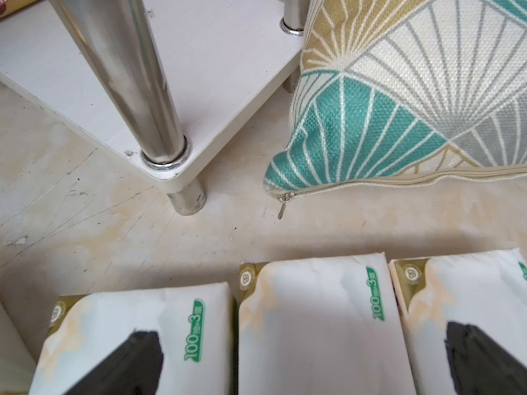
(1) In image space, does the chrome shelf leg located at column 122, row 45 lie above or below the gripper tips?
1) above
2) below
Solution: 1) above
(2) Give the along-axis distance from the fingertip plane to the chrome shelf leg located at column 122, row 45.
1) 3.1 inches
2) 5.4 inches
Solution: 1) 3.1 inches
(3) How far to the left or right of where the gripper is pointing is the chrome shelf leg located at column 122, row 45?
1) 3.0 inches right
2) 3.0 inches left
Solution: 2) 3.0 inches left
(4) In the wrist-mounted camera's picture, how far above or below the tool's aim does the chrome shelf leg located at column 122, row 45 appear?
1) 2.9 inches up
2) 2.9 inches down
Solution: 1) 2.9 inches up
